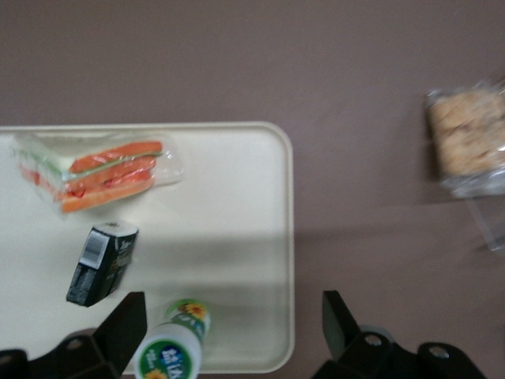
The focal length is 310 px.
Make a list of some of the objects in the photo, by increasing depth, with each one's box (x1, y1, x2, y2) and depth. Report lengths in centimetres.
- wrapped sandwich: [14, 133, 174, 212], 23.4 cm
- white plastic bottle: [134, 299, 210, 379], 24.6 cm
- black box: [66, 221, 139, 306], 28.0 cm
- packaged brown biscuit: [426, 86, 505, 197], 29.5 cm
- white tray: [0, 122, 294, 373], 33.1 cm

